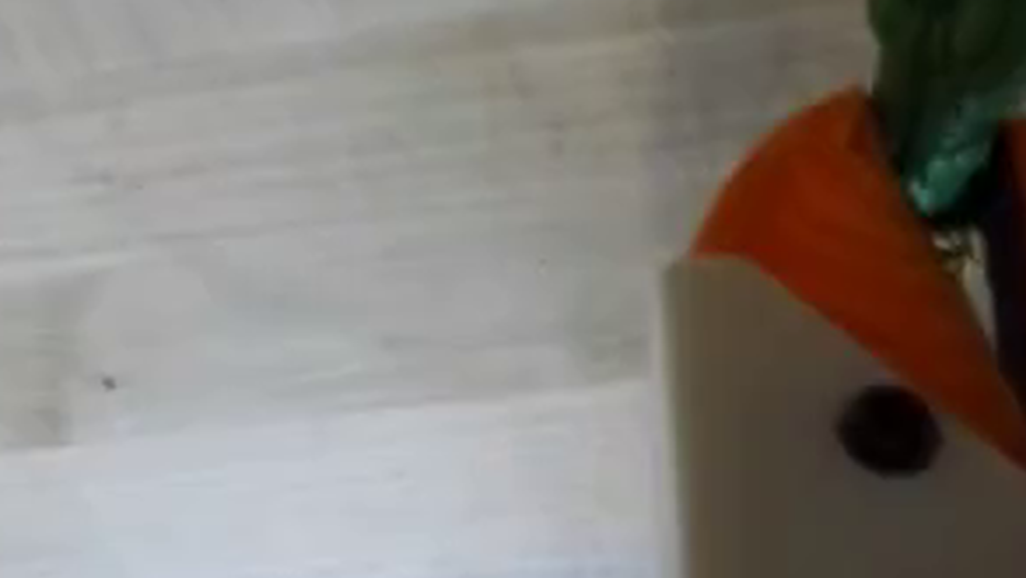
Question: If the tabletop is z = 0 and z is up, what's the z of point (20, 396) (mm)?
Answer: 0

